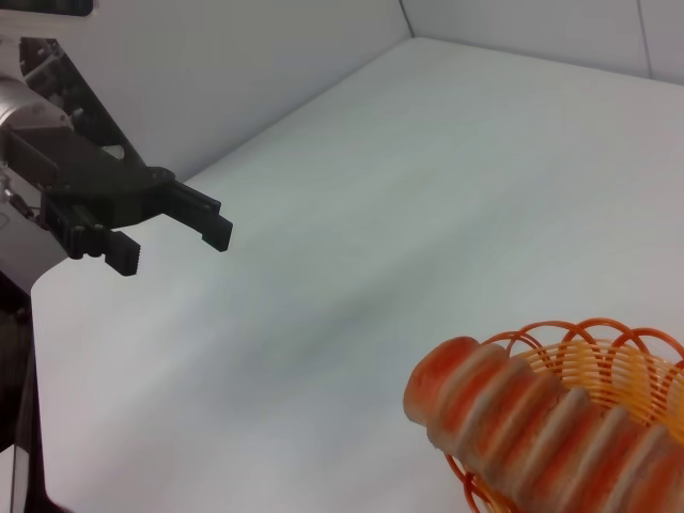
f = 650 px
The image puts the surface at (562, 299) at a depth of 41.1 centimetres.
Of the surface at (236, 448) and the surface at (353, 234), the more distant from the viewpoint is the surface at (353, 234).
The range from the camera to the surface at (313, 83) is 87.1 centimetres.
